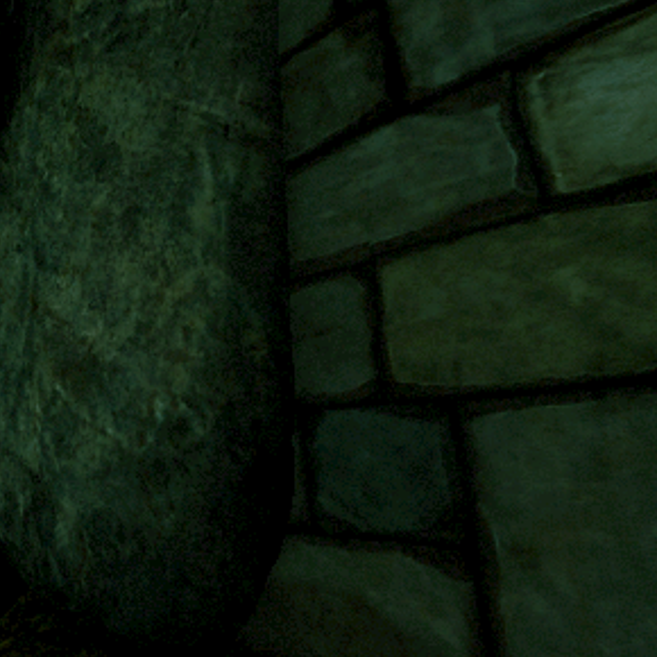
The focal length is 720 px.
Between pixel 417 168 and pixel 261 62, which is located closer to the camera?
pixel 417 168

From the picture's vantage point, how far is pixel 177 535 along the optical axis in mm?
2921

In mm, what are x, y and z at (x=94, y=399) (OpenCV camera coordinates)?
(-1041, 315, 3133)

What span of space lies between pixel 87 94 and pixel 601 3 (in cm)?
236

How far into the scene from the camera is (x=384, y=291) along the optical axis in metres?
2.40

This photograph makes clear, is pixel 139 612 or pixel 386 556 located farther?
pixel 139 612

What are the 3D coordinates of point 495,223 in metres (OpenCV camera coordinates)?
(0.44, -0.30, 2.12)

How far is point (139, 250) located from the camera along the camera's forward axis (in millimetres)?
3032

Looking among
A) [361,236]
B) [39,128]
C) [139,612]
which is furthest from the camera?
[39,128]

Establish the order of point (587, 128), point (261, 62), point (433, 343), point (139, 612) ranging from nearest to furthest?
point (587, 128)
point (433, 343)
point (261, 62)
point (139, 612)

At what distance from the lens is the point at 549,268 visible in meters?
2.02

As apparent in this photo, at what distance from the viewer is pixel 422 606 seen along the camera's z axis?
232 cm

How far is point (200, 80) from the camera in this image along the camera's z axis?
290 cm

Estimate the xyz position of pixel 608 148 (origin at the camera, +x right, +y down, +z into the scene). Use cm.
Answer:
(67, -45, 191)

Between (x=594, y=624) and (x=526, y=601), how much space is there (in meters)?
0.17

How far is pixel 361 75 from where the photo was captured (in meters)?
2.46

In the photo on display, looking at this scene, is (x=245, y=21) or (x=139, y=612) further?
(x=139, y=612)

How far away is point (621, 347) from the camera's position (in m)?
1.91

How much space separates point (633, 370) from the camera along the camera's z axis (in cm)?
189

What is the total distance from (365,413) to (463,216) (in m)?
0.71

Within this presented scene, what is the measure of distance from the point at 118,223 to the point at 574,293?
6.38 feet

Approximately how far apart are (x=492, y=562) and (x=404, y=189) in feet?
3.55

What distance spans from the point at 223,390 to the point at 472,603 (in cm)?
108
